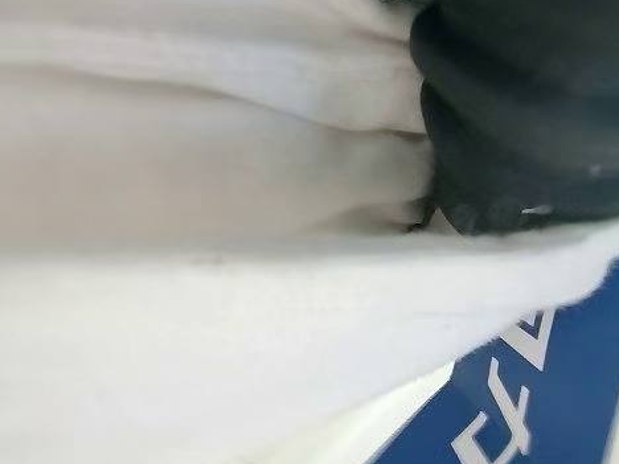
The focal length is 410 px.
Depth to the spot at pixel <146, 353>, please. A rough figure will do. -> About 87 millimeters
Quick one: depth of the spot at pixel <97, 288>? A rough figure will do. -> About 81 millimeters
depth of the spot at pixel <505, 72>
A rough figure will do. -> About 68 millimeters
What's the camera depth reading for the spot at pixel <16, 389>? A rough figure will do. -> About 88 millimeters
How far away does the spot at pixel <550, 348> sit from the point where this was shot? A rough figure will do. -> About 90 millimeters
